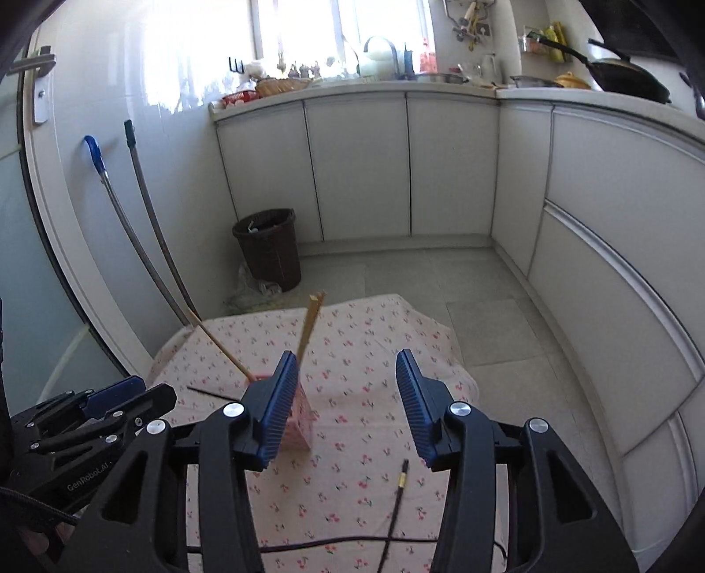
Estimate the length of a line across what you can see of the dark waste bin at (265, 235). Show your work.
True span ≈ 21.4 cm
Edge pixels: (243, 253), (297, 248)
Span in the image = sqrt((297 - 243)^2 + (253 - 248)^2) = 54 px
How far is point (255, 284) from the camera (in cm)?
104.6
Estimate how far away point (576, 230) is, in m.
0.541
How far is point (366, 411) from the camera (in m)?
0.380
